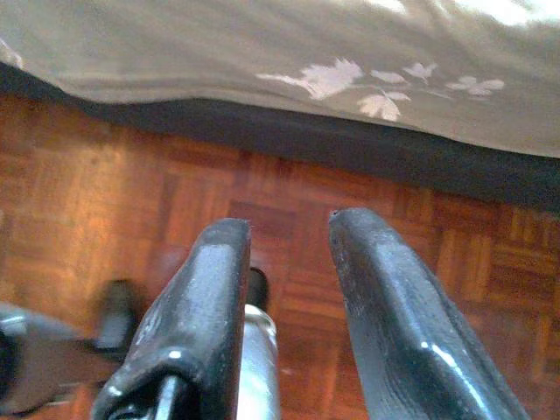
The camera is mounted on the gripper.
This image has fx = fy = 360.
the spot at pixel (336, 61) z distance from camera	328 millimeters.
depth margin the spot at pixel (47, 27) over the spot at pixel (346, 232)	270 millimeters.
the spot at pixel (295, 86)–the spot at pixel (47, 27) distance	261 millimeters.
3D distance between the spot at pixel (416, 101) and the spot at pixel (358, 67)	76 millimeters.
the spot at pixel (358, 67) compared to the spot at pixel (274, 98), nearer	The spot at pixel (358, 67).
